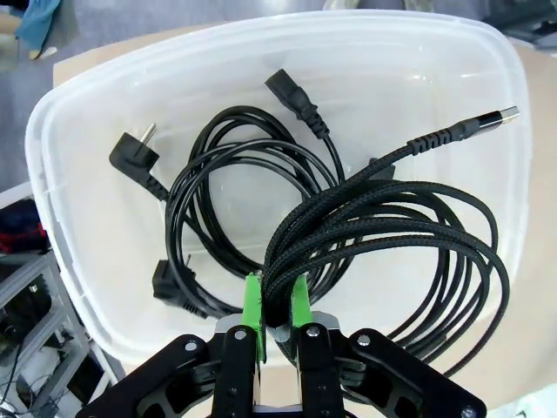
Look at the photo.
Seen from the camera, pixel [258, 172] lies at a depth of 27.0 centimeters.
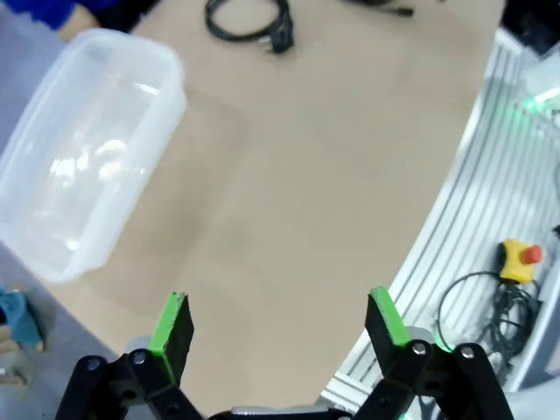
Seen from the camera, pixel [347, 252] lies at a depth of 42.5 centimeters.
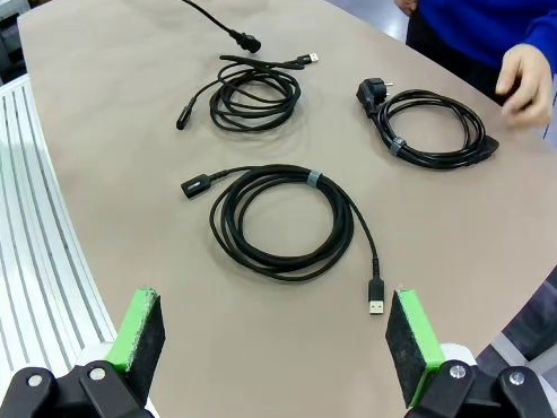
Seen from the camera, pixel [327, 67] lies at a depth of 61.3 centimeters.
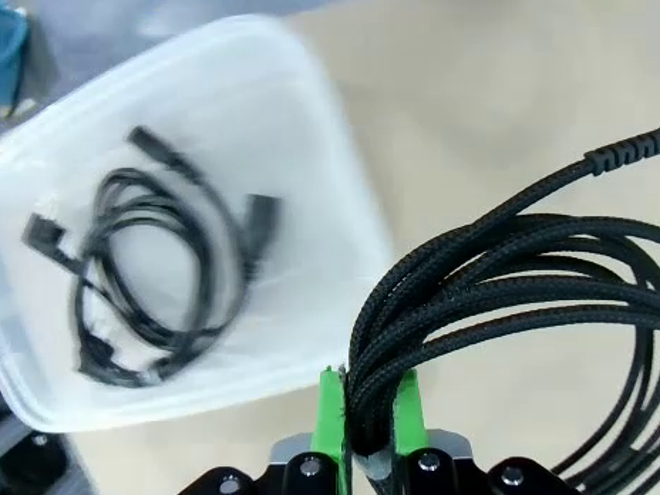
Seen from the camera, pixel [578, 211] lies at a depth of 34.8 centimeters.
